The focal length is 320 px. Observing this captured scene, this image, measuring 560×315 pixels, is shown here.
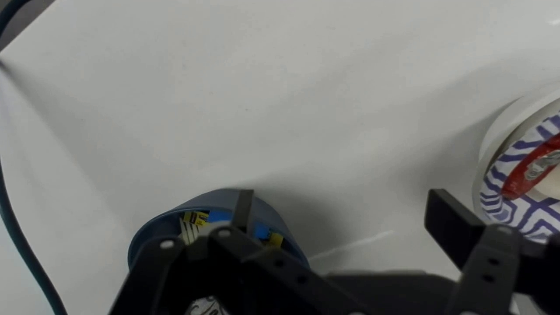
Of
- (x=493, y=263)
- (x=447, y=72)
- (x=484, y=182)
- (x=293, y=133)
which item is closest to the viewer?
(x=493, y=263)

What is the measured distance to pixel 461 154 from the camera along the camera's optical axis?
0.288 meters

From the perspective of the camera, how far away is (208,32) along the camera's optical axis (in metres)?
0.250

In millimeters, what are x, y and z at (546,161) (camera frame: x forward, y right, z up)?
(229, 188, -2)

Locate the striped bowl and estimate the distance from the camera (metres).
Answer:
(525, 214), 0.257 metres

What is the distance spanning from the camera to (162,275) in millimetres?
93

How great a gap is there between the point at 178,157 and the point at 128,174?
6.1cm

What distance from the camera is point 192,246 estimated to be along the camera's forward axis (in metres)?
0.117

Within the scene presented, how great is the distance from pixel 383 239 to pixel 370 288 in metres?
0.277

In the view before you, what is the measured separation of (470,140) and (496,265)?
222 millimetres

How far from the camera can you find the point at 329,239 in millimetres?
356

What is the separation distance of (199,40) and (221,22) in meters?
0.023

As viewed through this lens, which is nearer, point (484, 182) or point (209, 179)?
point (484, 182)

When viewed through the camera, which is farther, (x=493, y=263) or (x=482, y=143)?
(x=482, y=143)

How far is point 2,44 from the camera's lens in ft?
0.880

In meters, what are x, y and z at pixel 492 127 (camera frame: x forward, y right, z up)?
(0.261, 0.172, 0.026)

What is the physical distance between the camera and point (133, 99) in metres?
0.285

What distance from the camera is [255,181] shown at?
1.058 feet
